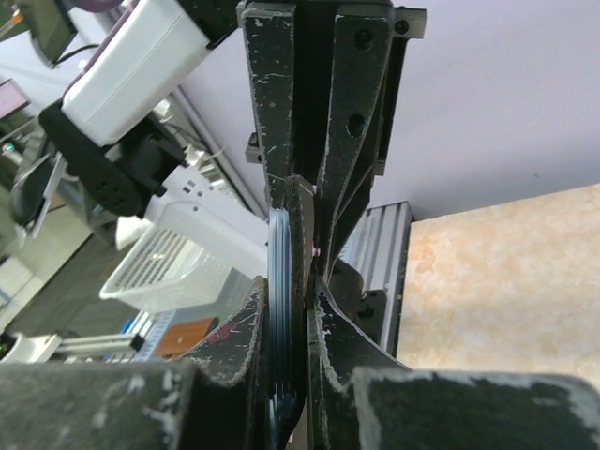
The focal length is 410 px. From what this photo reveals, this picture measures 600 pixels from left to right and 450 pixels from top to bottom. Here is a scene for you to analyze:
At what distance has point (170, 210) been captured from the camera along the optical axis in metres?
0.420

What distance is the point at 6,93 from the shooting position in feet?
10.016

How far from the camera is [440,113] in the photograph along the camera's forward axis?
619 millimetres

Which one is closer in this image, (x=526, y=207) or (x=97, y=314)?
(x=526, y=207)

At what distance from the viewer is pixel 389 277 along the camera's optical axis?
620 millimetres

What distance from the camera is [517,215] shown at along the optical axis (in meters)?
0.588

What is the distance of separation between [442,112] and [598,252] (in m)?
0.284

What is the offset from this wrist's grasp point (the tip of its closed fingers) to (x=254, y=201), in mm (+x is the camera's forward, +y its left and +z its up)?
(678, 89, 70)

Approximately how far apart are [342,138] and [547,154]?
57.0 centimetres

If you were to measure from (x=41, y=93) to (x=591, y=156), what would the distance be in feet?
12.074

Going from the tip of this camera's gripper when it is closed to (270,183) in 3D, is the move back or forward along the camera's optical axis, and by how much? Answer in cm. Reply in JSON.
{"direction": "forward", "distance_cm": 2.7}

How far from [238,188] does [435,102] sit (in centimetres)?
39.5

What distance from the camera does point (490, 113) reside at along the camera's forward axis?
0.596m

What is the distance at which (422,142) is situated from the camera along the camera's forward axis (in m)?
0.658

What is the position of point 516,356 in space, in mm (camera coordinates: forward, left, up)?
(438, -237, -144)

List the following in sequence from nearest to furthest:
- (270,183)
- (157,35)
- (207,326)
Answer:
(270,183), (157,35), (207,326)

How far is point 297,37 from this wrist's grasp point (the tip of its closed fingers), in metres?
0.098

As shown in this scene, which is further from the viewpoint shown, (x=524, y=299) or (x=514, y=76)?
(x=514, y=76)

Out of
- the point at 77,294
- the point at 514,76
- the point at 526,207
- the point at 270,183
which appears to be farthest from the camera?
the point at 77,294

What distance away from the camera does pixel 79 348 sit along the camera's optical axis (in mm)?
856

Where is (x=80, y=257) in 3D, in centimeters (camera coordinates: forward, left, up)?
(395.2, 214.3, -31.6)

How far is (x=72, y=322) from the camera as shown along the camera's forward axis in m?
2.879

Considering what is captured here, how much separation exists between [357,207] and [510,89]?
1.560 feet

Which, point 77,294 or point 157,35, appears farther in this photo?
point 77,294

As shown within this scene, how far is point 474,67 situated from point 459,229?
23.6cm

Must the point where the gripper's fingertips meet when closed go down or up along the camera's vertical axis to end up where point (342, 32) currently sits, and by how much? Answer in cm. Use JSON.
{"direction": "up", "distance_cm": 9.4}

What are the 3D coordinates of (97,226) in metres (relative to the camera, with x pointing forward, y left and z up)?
(3.638, 1.810, -0.013)
